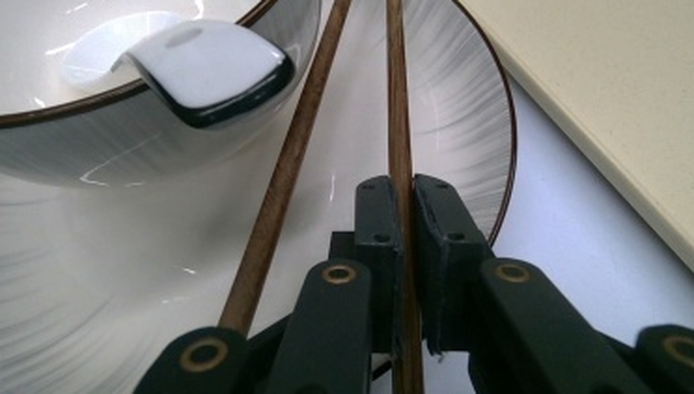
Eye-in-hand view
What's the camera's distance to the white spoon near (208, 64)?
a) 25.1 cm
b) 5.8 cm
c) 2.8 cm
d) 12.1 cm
b
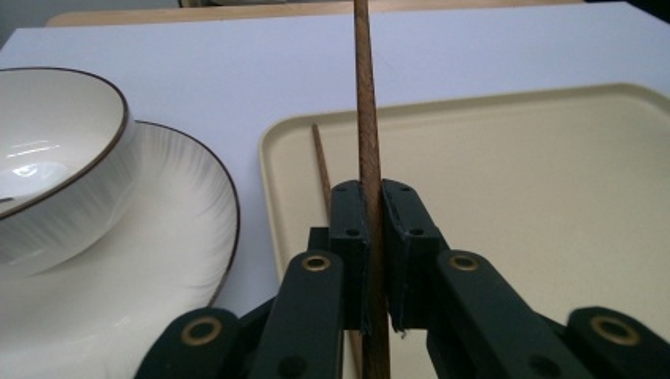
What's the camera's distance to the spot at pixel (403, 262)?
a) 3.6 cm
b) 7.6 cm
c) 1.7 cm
b
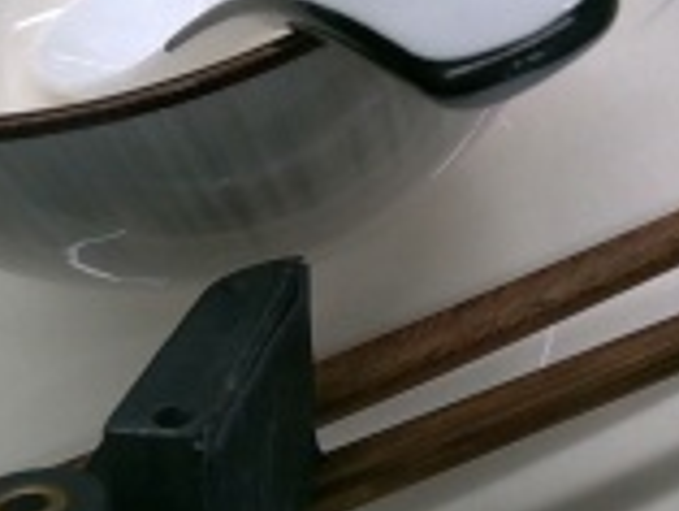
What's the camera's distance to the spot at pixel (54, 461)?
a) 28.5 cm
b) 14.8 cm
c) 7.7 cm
b
